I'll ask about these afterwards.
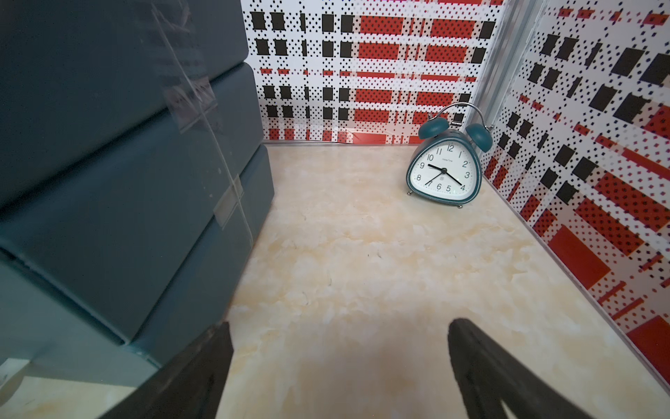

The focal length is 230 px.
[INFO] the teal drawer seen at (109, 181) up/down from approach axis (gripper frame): 0.054 m up.
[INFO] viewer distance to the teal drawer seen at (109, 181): 0.095 m.
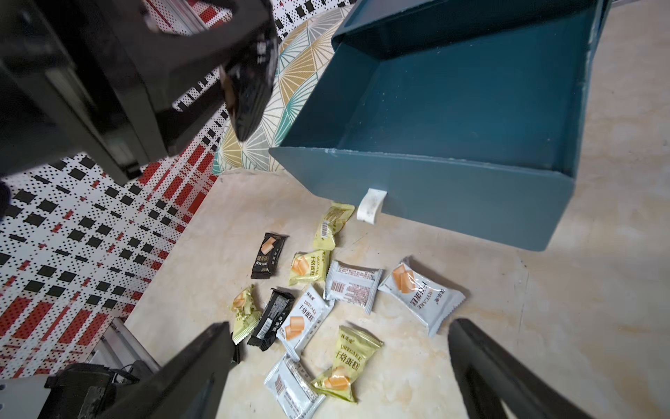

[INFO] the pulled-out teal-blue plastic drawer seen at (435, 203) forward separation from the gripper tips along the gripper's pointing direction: 0.062 m.
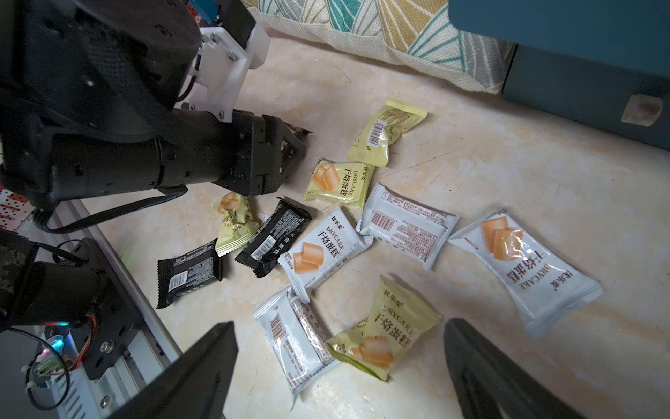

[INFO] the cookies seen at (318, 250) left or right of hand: Left.
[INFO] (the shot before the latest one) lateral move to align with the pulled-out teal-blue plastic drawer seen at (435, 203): 0.057 m to the right.
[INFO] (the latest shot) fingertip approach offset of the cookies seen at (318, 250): 0.124 m.
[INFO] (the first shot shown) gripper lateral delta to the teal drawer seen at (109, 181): 0.093 m to the left.
